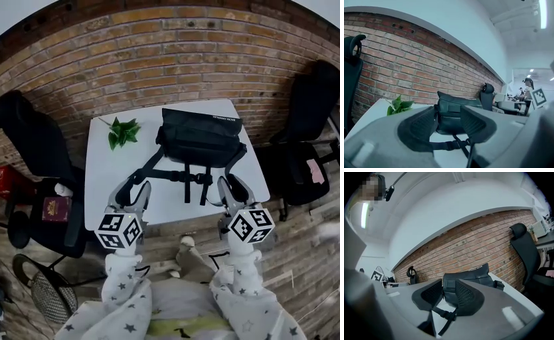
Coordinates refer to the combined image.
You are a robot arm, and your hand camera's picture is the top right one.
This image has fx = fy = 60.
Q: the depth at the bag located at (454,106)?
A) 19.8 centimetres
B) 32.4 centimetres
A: B)
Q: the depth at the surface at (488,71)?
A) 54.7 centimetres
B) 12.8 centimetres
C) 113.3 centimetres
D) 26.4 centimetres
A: C)
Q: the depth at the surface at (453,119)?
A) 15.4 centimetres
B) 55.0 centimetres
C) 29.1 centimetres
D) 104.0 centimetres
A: C)
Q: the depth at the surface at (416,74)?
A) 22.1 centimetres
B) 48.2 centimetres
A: B)
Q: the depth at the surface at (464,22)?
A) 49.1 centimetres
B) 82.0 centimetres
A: A)
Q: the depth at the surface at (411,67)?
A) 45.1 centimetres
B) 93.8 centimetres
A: A)
